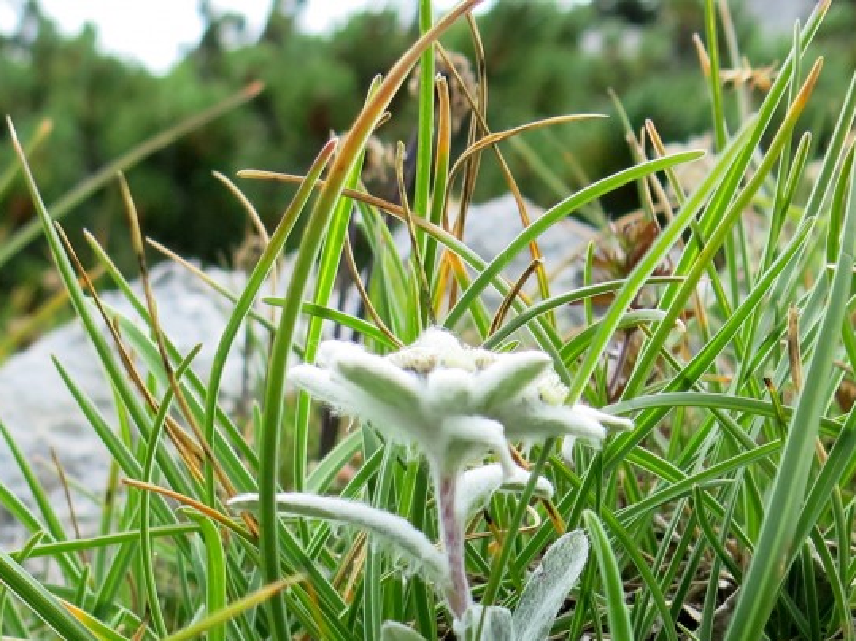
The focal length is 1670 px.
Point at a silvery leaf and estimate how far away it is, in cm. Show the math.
Location: (366, 522)
Edges: (234, 497), (443, 557)
Apparent size = sqrt((443 - 234)^2 + (557 - 497)^2) = 217 px
True size ≈ 2.6 cm
Depth = focal length * true size / apparent size = 1670 * 2.6 / 217 = 20.0 cm
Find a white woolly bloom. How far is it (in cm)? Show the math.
Location: (450, 399)
Edges: (294, 373), (628, 424)
Apparent size = sqrt((628 - 294)^2 + (424 - 373)^2) = 338 px
True size ≈ 3.9 cm
Depth = focal length * true size / apparent size = 1670 * 3.9 / 338 = 19.3 cm
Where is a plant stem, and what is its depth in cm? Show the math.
Location: (453, 545)
Edges: (443, 470), (462, 622)
Apparent size = sqrt((462 - 443)^2 + (622 - 470)^2) = 153 px
True size ≈ 1.9 cm
Depth = focal length * true size / apparent size = 1670 * 1.9 / 153 = 20.7 cm
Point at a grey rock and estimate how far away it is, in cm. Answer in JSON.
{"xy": [80, 362], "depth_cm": 51.4}
